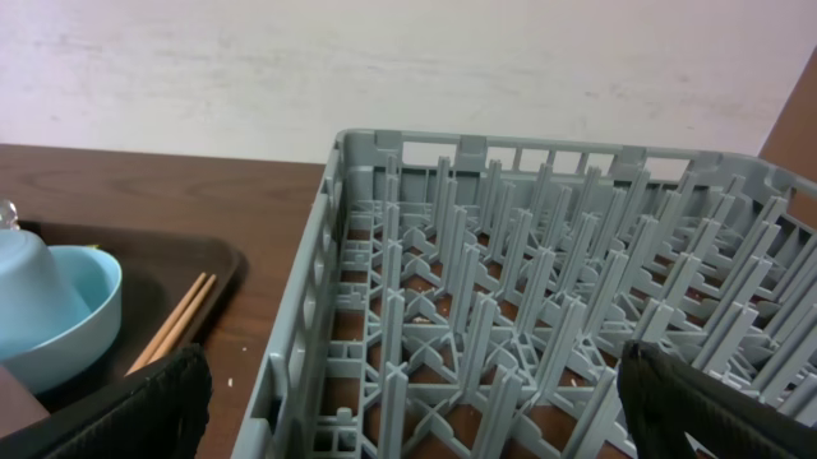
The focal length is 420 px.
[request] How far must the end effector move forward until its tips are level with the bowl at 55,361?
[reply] 12.2 centimeters
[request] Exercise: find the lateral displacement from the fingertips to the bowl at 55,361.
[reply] left 21.6 centimeters
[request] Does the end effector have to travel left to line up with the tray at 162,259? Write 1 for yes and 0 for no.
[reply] 1
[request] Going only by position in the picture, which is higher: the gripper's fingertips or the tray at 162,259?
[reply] the tray at 162,259
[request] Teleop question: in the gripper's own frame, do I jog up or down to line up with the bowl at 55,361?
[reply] down
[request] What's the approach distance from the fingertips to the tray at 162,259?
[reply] 26.5 centimeters
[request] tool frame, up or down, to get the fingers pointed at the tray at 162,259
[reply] down
